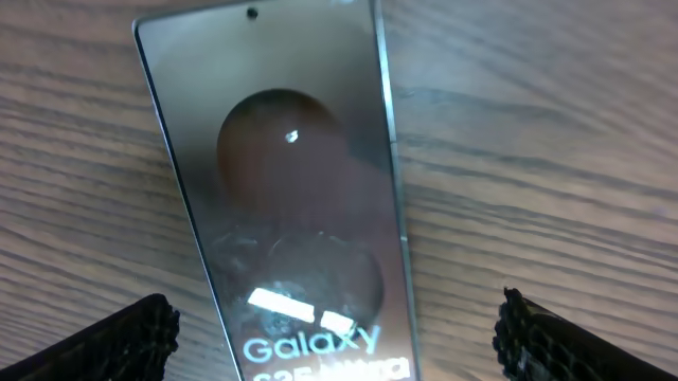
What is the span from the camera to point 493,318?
15.5 cm

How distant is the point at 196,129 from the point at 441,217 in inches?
3.87

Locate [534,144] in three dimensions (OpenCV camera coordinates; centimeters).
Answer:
(7.6, -1.8, 13.3)

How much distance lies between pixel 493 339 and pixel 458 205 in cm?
6.9

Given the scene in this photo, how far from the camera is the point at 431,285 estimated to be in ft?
0.488

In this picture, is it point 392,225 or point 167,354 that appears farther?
point 392,225

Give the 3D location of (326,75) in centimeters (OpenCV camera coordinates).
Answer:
(-0.4, -3.8, 11.3)

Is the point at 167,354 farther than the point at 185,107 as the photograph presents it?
No

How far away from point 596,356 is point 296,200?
0.094 m

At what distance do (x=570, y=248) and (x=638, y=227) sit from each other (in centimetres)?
3.0

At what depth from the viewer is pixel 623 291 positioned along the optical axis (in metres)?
0.154

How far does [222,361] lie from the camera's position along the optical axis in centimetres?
15.5

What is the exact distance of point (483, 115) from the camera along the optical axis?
130mm

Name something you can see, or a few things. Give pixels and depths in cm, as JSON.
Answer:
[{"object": "phone", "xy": [286, 191], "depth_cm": 12.5}]

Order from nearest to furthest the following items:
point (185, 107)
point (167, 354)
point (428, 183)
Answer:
point (167, 354)
point (185, 107)
point (428, 183)

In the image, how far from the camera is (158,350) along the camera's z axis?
0.089m

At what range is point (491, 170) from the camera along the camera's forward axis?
5.34 inches

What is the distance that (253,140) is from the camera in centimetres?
11.8
